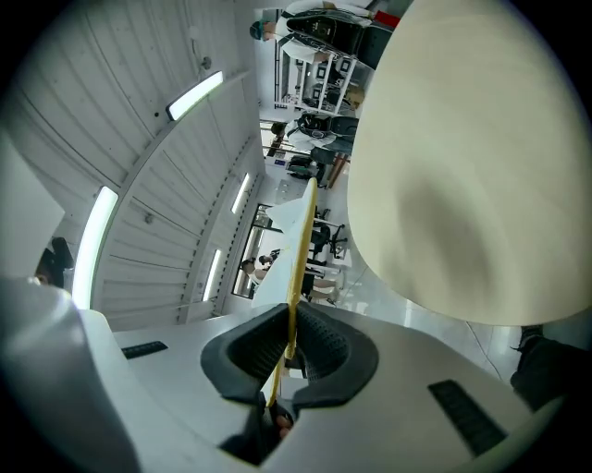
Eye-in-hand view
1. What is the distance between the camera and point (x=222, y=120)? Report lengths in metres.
2.358 metres
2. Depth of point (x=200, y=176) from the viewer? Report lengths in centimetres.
240.4 centimetres
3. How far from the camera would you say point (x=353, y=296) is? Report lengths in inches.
69.5 inches
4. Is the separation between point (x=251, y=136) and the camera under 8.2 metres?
yes
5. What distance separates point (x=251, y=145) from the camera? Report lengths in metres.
3.868 metres
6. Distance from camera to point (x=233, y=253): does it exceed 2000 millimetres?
yes
